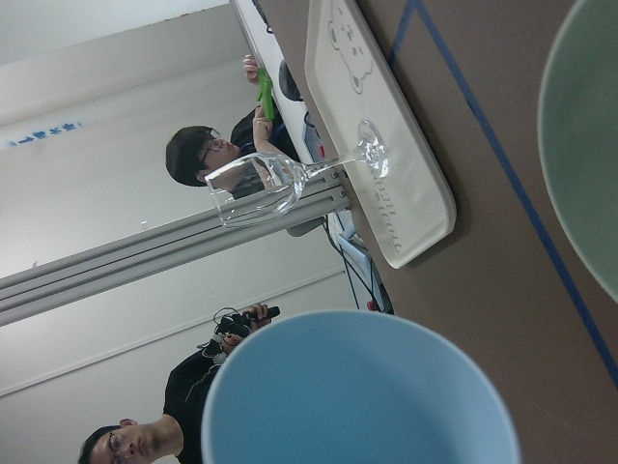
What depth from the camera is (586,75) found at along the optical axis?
177mm

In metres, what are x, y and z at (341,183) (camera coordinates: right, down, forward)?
(0.049, -0.080, 0.698)

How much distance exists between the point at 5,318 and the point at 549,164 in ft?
2.302

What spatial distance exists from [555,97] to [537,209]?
0.134 m

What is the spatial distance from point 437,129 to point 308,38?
0.276m

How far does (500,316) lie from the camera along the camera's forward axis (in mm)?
389

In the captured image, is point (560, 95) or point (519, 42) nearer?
point (560, 95)

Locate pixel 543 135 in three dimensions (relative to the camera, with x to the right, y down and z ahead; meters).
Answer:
(0.098, -0.041, 0.188)

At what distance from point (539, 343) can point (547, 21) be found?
23.2 cm

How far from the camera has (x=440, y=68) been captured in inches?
13.55

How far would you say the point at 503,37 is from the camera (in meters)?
0.270

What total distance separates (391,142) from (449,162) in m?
0.107

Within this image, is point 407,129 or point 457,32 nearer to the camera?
point 457,32

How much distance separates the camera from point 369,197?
0.602m

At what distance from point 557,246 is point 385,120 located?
0.772ft

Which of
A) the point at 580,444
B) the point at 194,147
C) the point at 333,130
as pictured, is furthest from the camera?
the point at 194,147

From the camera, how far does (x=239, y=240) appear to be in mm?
679

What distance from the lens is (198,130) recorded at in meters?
1.611

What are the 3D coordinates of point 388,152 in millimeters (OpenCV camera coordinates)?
(87, -90, 492)

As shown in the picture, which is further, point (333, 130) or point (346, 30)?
point (333, 130)

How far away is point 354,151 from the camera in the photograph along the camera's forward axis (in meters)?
0.525

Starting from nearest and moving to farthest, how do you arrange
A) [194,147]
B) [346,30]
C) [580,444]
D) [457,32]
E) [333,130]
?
[457,32]
[580,444]
[346,30]
[333,130]
[194,147]

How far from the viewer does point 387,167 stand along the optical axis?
20.06 inches
